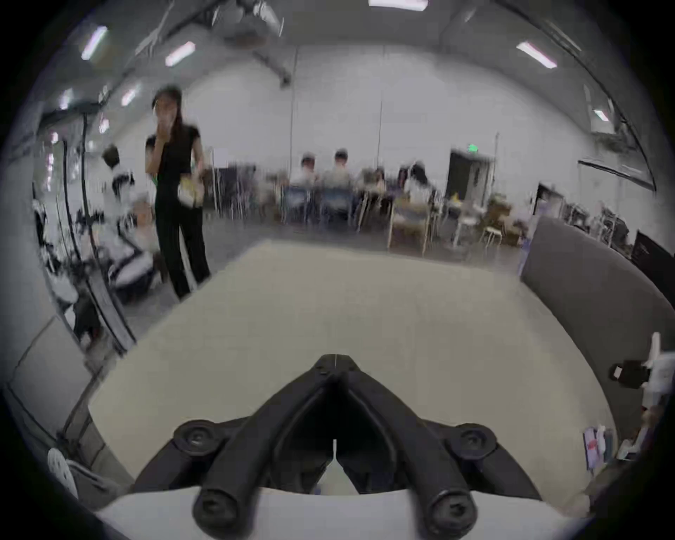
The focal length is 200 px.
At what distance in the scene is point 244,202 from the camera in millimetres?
3450

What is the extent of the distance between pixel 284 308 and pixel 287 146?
5.931 m

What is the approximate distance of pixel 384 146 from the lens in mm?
4880

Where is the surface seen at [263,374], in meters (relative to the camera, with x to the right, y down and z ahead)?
(-0.226, 0.316, 0.532)

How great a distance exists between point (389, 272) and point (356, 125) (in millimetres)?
5402

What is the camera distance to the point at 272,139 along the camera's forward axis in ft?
16.572

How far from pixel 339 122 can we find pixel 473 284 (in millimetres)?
5669

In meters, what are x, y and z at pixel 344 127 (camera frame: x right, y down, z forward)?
(0.195, -4.077, 4.750)

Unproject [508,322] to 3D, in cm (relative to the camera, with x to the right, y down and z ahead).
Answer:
(86.1, 25.9, 74.6)

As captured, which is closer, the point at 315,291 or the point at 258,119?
the point at 315,291

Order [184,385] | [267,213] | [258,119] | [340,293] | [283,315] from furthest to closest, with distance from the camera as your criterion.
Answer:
1. [258,119]
2. [267,213]
3. [340,293]
4. [283,315]
5. [184,385]

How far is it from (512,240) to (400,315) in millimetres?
5755

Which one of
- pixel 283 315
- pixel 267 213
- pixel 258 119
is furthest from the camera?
pixel 258 119

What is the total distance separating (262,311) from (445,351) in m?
0.753

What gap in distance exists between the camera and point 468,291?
1018mm

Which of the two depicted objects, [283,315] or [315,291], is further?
[315,291]

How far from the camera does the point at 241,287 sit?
0.976 m

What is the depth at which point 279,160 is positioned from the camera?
533.7cm

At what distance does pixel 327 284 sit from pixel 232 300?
0.487 metres

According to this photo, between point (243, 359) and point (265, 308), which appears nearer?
point (243, 359)

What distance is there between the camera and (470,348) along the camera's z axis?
24.86 inches

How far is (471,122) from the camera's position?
4.024 metres

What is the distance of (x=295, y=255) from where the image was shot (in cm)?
141.9
